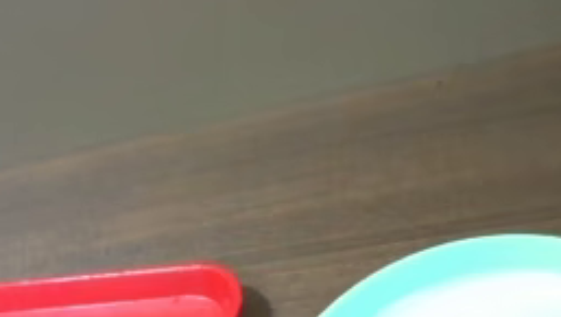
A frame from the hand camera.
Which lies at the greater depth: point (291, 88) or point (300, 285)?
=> Point (291, 88).
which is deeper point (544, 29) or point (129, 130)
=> Point (129, 130).
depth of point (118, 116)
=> 0.683 m.
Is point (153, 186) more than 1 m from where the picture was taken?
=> No.
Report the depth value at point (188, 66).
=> 0.644 m.
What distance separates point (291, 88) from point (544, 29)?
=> 0.225 m.
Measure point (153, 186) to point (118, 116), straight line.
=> 0.123 m.
